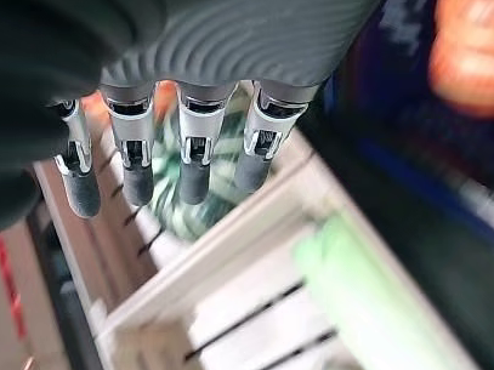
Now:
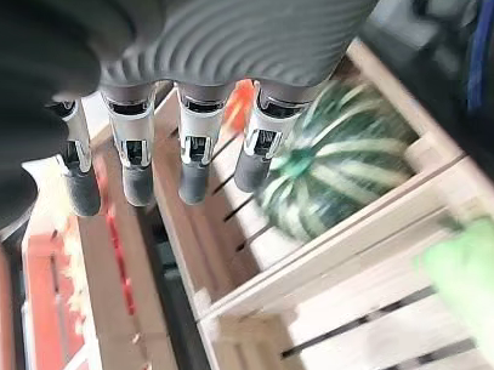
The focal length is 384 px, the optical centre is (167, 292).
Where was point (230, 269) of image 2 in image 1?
[131, 277]
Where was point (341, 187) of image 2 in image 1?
[217, 188]
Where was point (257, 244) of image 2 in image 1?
[155, 249]
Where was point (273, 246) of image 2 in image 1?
[168, 251]
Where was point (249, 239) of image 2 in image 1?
[147, 245]
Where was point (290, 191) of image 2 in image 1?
[173, 194]
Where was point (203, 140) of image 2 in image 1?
on the gripper
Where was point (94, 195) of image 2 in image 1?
on the gripper
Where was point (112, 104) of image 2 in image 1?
on the gripper
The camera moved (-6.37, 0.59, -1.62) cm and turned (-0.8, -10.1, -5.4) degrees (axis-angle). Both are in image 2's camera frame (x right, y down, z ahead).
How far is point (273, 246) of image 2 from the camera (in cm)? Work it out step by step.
Same point in image 1: (168, 251)
Lens distortion: small
Without the rotation = (168, 251) rotated by (0.8, 10.1, 5.4) degrees = (241, 248)
Parallax in x = 241 - 273 = -32 px
Pixels from centre = 241 - 167 = 74 px
Depth = (focal length · move right - pixels from centre · move ahead) / parallax = (384 · (-6.37) - 74 · (-1.62)) / (-32) = (-2446.08 - (-119.88)) / (-32) = -2326.2 / (-32) = 72.7 cm
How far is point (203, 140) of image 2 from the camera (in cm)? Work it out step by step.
Same point in image 1: it moves with the camera, so can't triangulate
Estimated depth ≈ 16.7 cm
